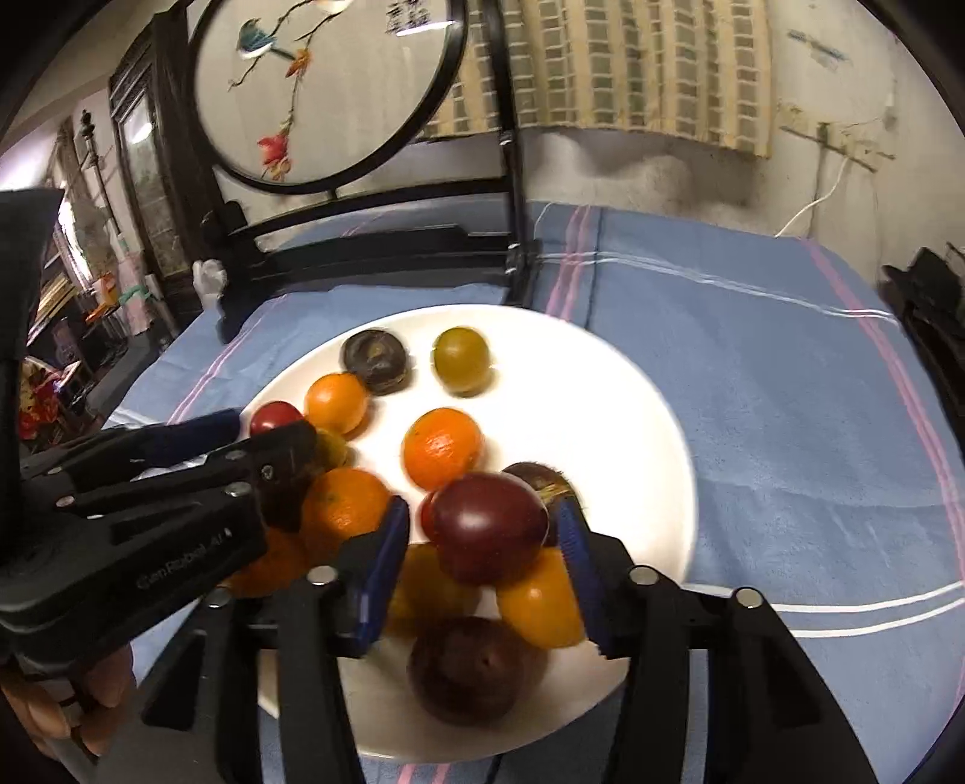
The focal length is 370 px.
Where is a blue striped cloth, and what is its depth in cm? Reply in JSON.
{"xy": [802, 398], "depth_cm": 19.3}
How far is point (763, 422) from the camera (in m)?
0.189
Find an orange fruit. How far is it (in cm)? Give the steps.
Pixel: (444, 442)
Opposite edges: (403, 466), (477, 425)
Apparent size = √((477 - 403)² + (466 - 425)²) = 85 px
Actual size ≈ 4.0 cm
Depth = focal length · actual size / apparent size = 370 · 4.0 / 85 = 17.4 cm
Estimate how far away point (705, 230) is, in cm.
37.9
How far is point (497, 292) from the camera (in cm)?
32.1
